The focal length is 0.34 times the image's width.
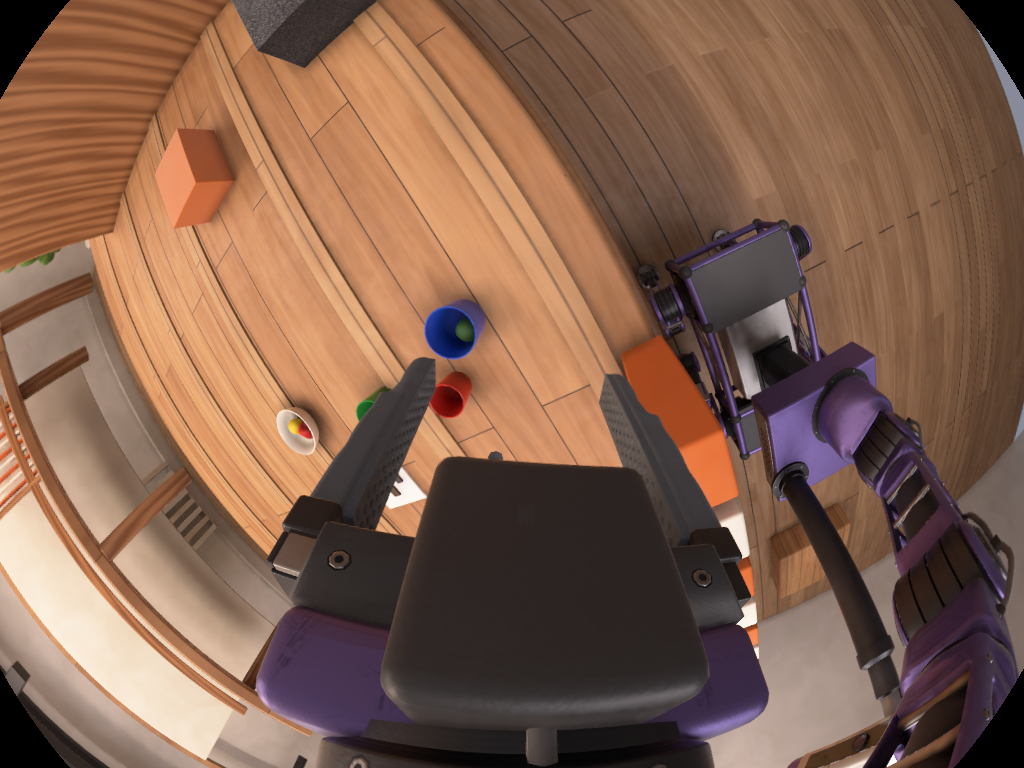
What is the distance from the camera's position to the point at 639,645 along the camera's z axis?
2.5 cm

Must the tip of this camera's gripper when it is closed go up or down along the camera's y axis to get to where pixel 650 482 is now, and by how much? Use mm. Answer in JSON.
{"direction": "down", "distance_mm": 32}

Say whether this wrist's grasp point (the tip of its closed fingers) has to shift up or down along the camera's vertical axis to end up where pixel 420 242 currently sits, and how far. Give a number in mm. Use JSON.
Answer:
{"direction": "up", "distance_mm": 241}

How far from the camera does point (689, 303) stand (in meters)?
0.786

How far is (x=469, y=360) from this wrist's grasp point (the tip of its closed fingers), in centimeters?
47.8

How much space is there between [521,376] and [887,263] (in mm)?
1917

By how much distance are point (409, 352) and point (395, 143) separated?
39.0cm

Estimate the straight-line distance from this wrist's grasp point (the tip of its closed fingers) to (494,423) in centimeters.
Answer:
52.6

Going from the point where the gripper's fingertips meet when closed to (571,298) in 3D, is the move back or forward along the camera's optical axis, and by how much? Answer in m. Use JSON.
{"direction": "forward", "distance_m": 0.382}

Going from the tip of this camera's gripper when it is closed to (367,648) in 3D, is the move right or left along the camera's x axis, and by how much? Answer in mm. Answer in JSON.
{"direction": "left", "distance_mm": 25}

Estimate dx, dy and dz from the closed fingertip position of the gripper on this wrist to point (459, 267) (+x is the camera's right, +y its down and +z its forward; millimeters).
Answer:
(-92, -194, 399)

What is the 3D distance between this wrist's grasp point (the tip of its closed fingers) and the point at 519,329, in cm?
43.8

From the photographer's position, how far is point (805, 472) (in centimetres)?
51.2

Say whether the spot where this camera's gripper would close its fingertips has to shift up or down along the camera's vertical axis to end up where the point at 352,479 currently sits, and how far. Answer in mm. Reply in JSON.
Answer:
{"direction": "down", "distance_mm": 27}

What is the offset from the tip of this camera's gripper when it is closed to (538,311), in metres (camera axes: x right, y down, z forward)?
(0.040, -0.119, 0.409)

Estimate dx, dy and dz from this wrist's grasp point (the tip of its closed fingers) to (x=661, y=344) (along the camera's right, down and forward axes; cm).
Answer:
(23.1, -6.1, 35.0)

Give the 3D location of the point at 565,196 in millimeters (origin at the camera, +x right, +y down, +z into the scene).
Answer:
(83, -290, 489)

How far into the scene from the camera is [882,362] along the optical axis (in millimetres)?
1130

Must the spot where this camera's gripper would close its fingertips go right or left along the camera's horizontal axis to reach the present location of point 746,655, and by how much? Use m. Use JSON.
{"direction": "right", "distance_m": 0.035}

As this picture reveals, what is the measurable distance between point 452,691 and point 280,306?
84.5 centimetres
